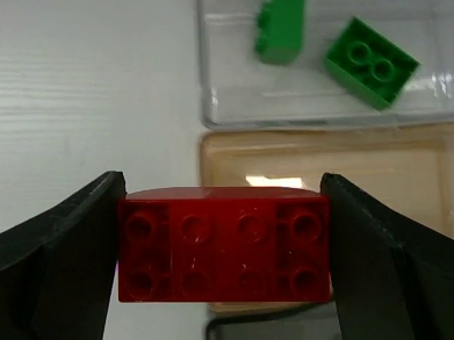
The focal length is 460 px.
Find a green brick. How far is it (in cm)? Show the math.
Pixel: (366, 63)
Endpoints: (335, 42), (402, 89)
Size in pixels = √((402 − 335)² + (89 − 42)²) = 82 px
True size ≈ 4.7 cm
Depth = focal length × true size ÷ size in pixels = 460 × 4.7 ÷ 82 = 26.4 cm
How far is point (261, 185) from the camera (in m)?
0.272
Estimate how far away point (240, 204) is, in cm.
12.4
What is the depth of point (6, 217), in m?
0.259
